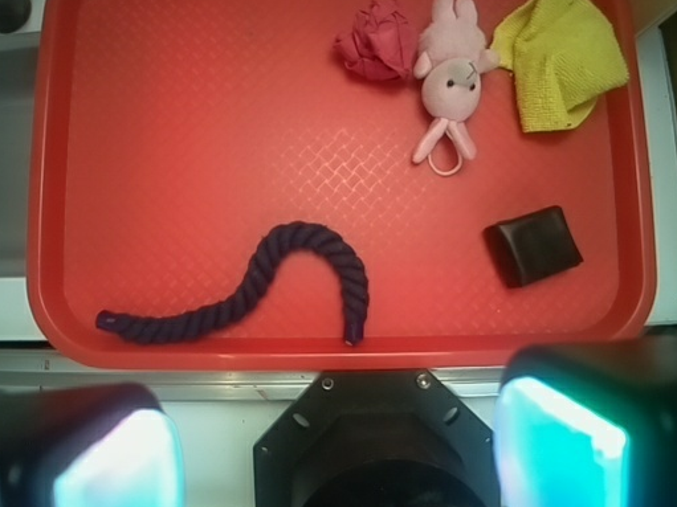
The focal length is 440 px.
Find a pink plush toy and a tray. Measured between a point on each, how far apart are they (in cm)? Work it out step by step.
Pink plush toy: at (456, 57), depth ≈ 26.9 cm
Tray: at (202, 117), depth ≈ 29.3 cm
Gap across the image ≈ 16.9 cm
Depth gap = 29.3 - 26.9 = 2.4 cm
Distance = sqrt(gap across the image^2 + depth gap^2) = sqrt(16.9^2 + 2.4^2) = 17.1 cm
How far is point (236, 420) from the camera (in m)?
0.28
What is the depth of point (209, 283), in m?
0.29
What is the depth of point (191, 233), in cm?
28.8
